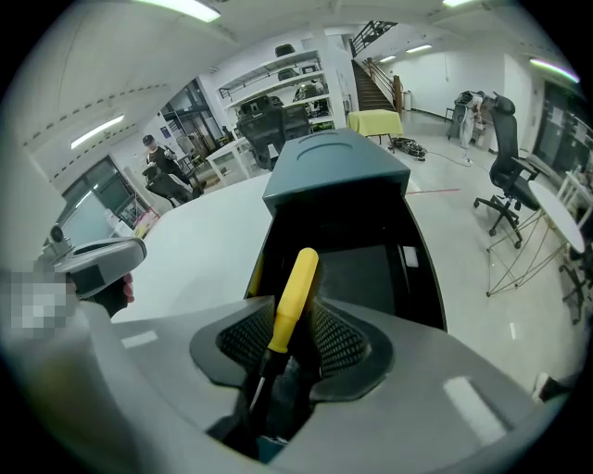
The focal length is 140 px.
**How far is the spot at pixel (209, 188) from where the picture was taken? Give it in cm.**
319.7 cm

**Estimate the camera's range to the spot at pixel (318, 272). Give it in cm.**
15.0 cm

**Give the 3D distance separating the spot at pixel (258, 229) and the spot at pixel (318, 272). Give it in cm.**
12.9 cm

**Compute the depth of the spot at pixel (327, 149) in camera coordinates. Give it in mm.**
186 mm

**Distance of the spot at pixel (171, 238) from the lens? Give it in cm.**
32.5 cm

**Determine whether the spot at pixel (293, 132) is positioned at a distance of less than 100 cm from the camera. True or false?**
false

